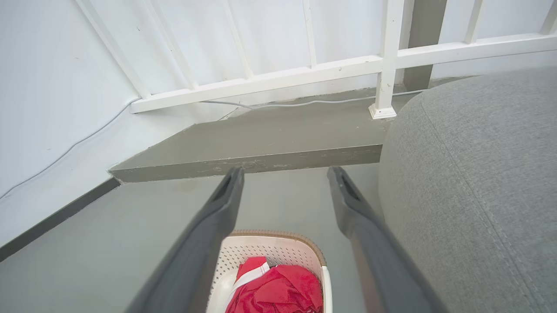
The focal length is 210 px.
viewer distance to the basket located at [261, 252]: 0.432 m
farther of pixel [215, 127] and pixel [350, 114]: Pixel [215, 127]
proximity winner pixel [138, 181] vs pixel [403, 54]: Pixel [403, 54]
